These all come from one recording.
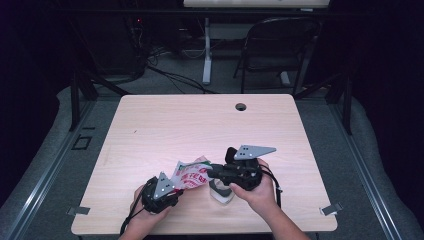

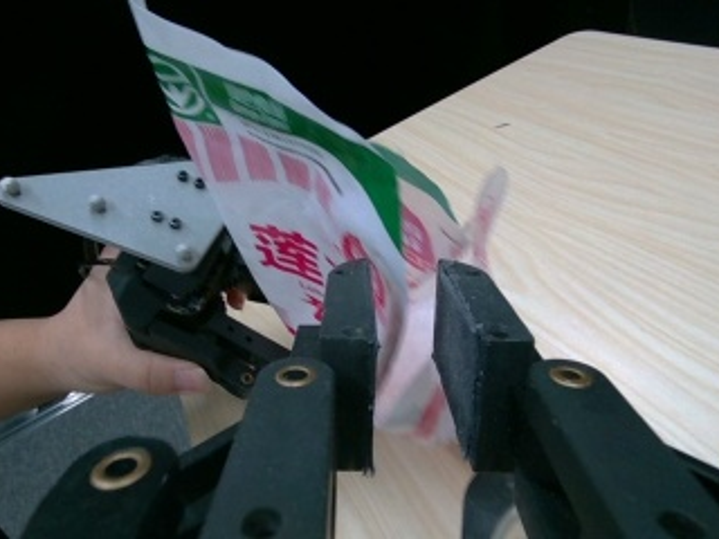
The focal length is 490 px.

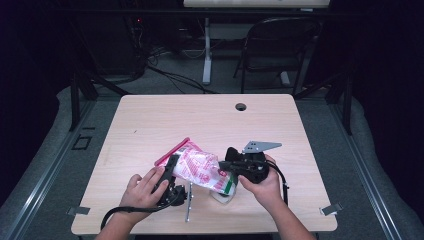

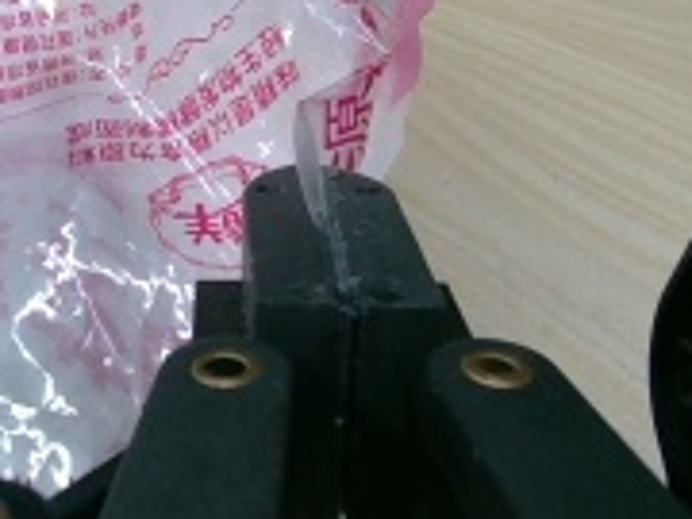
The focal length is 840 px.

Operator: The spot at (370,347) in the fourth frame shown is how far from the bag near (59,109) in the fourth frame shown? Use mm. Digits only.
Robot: 91
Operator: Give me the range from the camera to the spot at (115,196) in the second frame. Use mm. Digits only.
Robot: 174
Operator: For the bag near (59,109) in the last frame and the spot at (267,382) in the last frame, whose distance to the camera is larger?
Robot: bag near (59,109) in the last frame
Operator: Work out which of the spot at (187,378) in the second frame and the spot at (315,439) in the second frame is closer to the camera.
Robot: spot at (315,439) in the second frame
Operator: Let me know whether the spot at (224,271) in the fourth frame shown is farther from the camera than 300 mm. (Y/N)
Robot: N
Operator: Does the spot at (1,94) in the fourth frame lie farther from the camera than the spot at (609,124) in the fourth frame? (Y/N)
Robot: N
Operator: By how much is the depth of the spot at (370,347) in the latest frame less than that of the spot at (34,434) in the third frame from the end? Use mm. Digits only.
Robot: 1136
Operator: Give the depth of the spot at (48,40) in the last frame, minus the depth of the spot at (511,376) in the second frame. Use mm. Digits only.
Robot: 70
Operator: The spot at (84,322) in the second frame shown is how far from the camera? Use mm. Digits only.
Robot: 243
